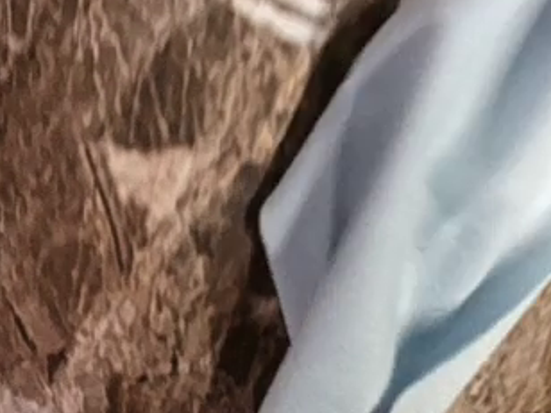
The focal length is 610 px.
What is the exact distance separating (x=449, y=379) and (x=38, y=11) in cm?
9.2

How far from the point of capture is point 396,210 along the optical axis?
9.6 centimetres

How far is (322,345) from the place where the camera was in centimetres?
9.7

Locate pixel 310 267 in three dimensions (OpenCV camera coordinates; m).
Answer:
(0.006, 0.010, 0.099)

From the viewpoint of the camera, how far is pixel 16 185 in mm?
98

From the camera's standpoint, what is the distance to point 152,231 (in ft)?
0.34

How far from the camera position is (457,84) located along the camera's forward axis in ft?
0.31

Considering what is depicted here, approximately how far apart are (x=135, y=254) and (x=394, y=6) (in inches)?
2.45

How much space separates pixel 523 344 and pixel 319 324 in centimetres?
4.9

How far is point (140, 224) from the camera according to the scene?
0.336 feet

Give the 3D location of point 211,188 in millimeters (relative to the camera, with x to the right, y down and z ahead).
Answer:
(-11, -3, 103)

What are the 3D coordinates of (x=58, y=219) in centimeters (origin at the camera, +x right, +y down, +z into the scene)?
(-3.7, 0.3, 10.0)

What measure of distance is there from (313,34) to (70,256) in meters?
0.06

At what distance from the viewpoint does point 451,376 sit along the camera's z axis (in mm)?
98

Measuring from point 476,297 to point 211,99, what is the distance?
2.16 inches

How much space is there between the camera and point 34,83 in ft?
0.32

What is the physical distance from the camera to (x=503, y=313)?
9.7 cm
